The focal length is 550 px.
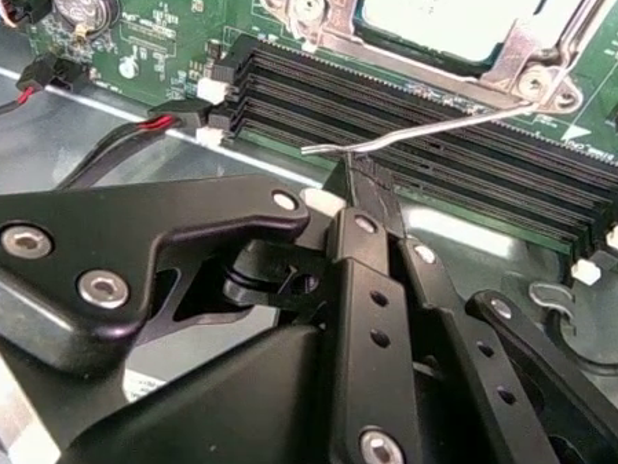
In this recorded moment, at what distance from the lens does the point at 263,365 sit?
0.078 metres

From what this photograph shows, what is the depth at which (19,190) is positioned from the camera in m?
0.188

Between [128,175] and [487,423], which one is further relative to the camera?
[128,175]

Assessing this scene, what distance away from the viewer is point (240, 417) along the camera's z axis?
68 mm

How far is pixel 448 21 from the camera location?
0.488ft

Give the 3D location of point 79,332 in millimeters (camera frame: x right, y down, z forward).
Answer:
(-28, 12, 67)

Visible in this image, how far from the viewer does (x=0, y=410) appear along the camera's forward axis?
0.068m

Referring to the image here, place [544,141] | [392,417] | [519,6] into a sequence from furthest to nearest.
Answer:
[544,141] > [519,6] > [392,417]

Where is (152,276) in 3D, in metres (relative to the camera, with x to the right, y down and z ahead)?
(-0.023, 0.006, 0.080)

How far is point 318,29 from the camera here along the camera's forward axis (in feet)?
0.540

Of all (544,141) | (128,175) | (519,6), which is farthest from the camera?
(128,175)

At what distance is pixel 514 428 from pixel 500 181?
12.6 centimetres

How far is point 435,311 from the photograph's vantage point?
0.345 feet

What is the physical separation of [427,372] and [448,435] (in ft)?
0.050

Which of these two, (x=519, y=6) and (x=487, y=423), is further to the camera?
(x=519, y=6)

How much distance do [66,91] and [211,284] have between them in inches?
5.72

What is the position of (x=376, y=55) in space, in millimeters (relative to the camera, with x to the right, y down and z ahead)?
(21, -55, 168)

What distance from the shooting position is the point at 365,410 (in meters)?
0.070

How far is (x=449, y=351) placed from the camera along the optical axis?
0.314ft

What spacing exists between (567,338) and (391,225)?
10.1 centimetres

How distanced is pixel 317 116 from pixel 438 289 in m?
0.095

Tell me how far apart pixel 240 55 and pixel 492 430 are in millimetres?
136

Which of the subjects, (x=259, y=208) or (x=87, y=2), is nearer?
(x=259, y=208)
